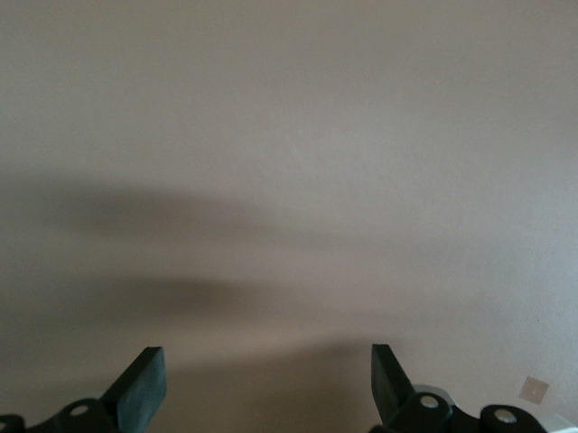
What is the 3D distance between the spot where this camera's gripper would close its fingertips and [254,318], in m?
0.12

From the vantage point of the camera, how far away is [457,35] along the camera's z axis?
29.0cm

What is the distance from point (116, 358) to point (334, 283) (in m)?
0.18

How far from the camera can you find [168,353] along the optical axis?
0.902 ft

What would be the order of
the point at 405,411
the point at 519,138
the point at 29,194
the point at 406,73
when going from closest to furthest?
1. the point at 405,411
2. the point at 29,194
3. the point at 406,73
4. the point at 519,138

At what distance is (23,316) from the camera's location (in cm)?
25.1

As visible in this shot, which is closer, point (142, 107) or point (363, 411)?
point (142, 107)

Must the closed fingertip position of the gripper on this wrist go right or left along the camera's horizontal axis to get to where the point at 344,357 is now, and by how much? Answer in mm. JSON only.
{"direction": "right", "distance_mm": 56}

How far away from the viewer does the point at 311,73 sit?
27.1cm

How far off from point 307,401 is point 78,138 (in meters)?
0.28

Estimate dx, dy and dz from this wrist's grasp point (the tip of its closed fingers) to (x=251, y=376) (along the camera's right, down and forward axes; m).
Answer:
(-0.023, 0.068, 0.126)

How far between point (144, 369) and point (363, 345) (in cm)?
22.0

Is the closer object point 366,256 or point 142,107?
point 142,107

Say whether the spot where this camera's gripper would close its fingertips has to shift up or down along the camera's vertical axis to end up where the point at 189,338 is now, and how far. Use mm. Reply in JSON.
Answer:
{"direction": "down", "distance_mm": 32}

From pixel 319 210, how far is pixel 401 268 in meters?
0.09

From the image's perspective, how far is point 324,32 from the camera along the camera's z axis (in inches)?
10.61

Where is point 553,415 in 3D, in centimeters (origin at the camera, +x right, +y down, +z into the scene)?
(26.9, 20.1, 35.9)

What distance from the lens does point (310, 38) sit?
0.879ft

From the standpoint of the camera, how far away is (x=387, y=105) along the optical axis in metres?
0.29

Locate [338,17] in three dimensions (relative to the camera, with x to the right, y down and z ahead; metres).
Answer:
(0.036, -0.158, 0.270)

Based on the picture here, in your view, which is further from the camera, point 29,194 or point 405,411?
point 29,194

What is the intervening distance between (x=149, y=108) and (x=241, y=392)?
0.24 meters

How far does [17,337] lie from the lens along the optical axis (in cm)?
25.2

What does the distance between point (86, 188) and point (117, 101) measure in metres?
0.07

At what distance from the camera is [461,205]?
309 mm

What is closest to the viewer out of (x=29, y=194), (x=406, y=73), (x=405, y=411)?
(x=405, y=411)

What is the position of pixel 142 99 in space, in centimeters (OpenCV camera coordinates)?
(-10.7, -8.7, 25.0)
